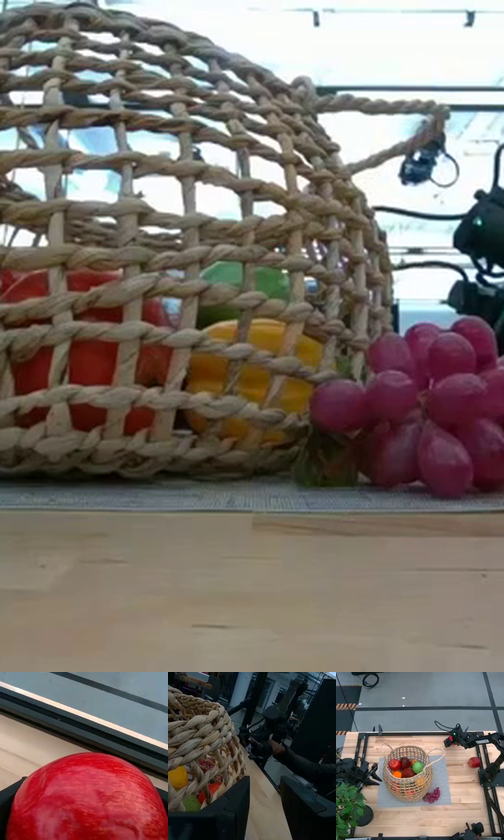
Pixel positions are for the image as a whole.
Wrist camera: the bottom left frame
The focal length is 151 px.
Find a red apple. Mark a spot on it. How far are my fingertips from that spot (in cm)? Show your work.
Where the fingertips would meet: pixel (80, 782), depth ≈ 10.9 cm
Red apple: pixel (88, 798), depth ≈ 5.9 cm
Forward = object depth − fingertip depth = 5.9 − 10.9 = -5.0 cm
Right of the fingertips ≈ -0.2 cm
Down from the fingertips ≈ -0.2 cm
Distance = √(forward² + right² + down²) = √((-5.0)² + (-0.2)² + (-0.2)²) = 5.0 cm
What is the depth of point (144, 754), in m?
0.135
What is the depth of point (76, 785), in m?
0.062
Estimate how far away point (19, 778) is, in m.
0.138
